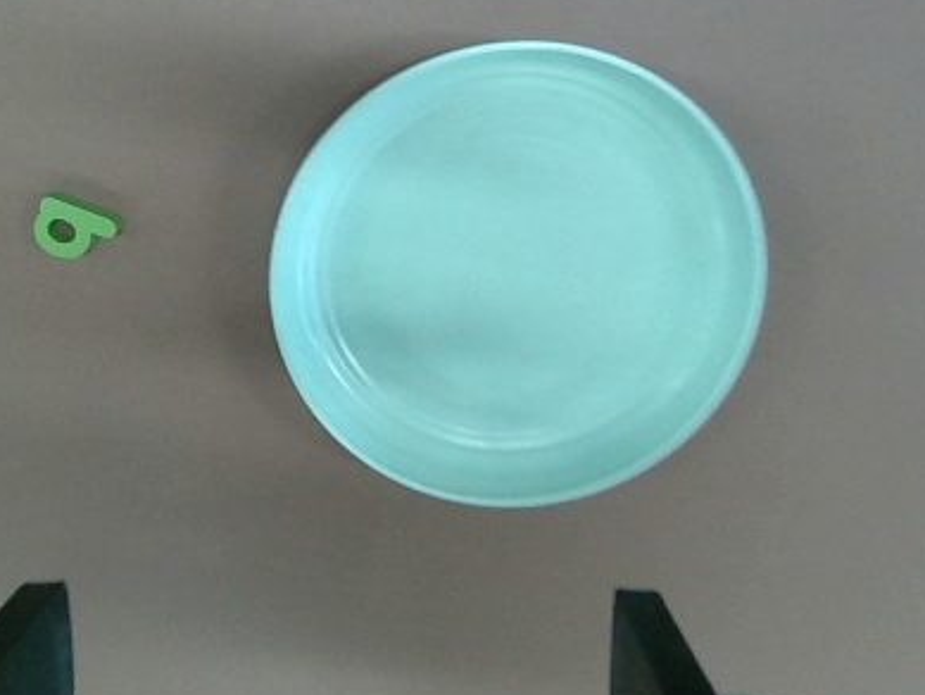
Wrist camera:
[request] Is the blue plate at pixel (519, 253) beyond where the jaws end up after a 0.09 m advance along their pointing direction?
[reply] yes
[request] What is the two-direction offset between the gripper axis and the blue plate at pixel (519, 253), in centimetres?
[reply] 5.8 cm right, 4.2 cm up
